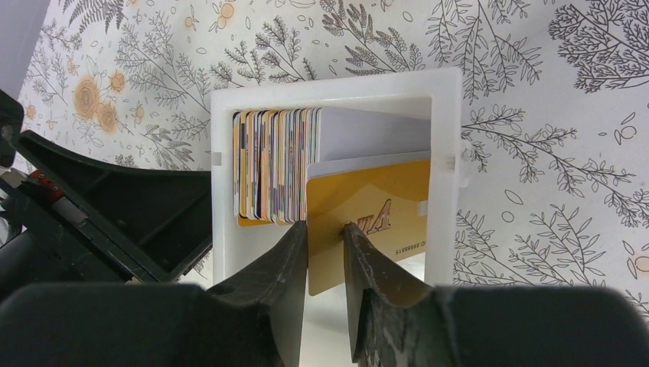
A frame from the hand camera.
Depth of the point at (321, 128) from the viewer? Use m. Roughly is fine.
Around 0.15 m.
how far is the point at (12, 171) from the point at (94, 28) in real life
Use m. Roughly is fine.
Looks like 0.24 m.
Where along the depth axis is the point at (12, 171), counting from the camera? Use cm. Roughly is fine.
I'd estimate 16 cm.
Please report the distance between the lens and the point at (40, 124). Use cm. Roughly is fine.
It's 39 cm away.
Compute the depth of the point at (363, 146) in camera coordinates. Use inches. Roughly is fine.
I'd say 6 in.
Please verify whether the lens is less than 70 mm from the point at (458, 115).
No
